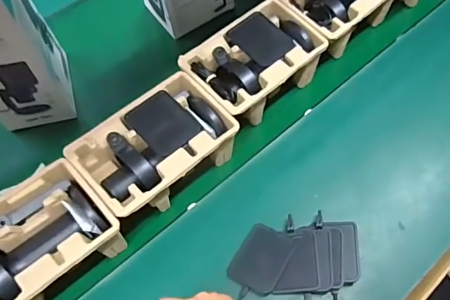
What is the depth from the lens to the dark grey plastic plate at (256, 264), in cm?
65.3
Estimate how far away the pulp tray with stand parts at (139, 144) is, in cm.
66.6
